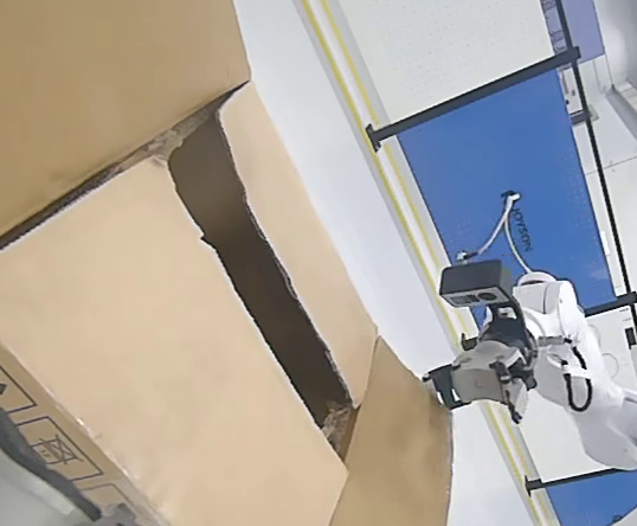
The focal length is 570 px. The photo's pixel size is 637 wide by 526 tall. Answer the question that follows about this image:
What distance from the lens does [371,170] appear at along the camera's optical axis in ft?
10.449

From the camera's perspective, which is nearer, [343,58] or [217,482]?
[217,482]

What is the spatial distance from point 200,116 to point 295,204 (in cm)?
10.0

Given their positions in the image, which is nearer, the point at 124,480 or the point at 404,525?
the point at 124,480

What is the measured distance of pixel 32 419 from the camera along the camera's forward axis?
0.230 meters

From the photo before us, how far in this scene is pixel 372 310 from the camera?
2581 mm

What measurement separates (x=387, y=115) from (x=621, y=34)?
17.916 feet

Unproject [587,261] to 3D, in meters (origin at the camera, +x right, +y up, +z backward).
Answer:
(1.587, 0.042, -3.217)

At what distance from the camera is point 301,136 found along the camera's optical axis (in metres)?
2.525

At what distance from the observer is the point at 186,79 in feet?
1.177

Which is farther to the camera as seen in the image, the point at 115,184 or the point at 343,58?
the point at 343,58

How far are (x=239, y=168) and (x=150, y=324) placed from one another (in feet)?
0.498

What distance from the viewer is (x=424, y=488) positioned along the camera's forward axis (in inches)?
18.29

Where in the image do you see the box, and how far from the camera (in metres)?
(72, 278), 0.244 metres

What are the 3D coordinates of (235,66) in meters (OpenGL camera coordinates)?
(-0.053, 0.128, -0.425)

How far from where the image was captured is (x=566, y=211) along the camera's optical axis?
3126mm

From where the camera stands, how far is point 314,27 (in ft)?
9.994

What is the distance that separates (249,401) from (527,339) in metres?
0.352
